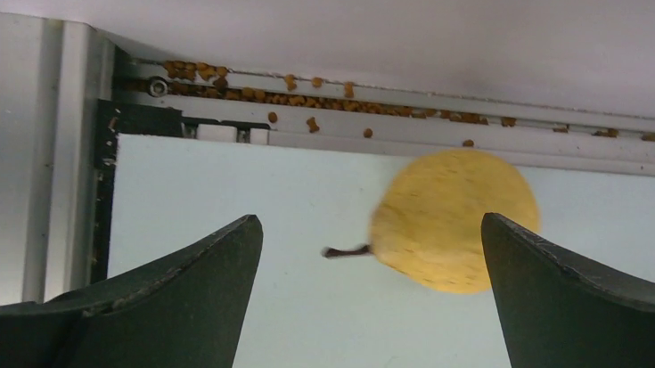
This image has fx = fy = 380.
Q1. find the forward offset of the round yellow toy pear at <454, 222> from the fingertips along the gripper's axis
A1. approximately 2.1 centimeters

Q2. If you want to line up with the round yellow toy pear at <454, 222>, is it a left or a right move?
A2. right

